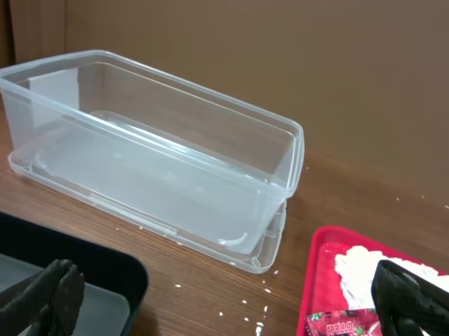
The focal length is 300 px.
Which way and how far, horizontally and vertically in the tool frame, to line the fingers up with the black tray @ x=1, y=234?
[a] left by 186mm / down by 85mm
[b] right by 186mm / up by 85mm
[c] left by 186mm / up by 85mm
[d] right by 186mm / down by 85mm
[a] left by 186mm / down by 85mm
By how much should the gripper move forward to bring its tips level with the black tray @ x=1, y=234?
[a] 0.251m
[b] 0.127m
[b] 0.127m
